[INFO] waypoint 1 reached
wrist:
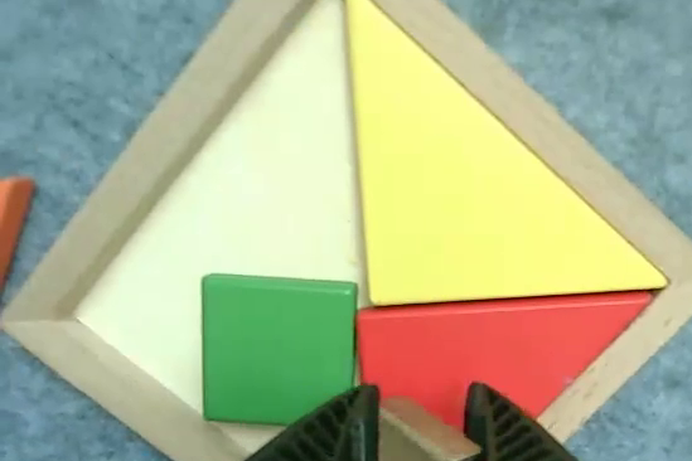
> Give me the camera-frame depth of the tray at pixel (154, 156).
about 12.7 cm
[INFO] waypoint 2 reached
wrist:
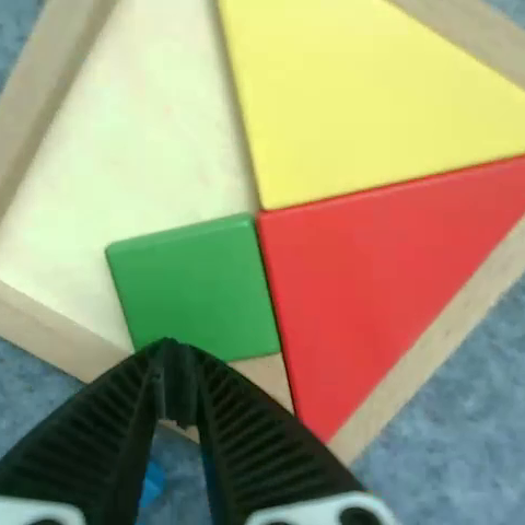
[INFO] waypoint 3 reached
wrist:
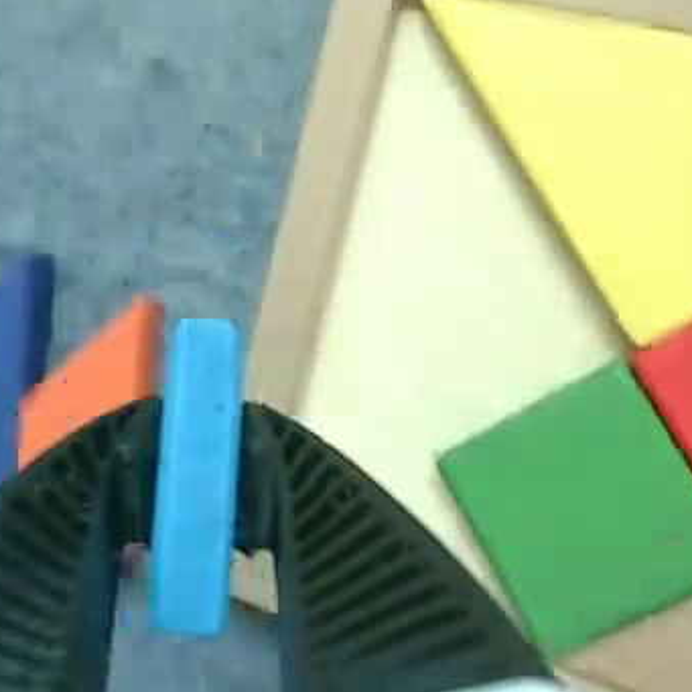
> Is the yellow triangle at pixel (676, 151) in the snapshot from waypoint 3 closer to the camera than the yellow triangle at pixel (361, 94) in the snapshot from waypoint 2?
no
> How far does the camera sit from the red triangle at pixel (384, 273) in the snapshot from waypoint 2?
about 11.2 cm
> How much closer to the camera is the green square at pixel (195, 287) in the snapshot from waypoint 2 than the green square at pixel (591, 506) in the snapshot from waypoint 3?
3.2 cm
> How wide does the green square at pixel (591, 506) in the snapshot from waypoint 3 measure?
about 3.5 cm
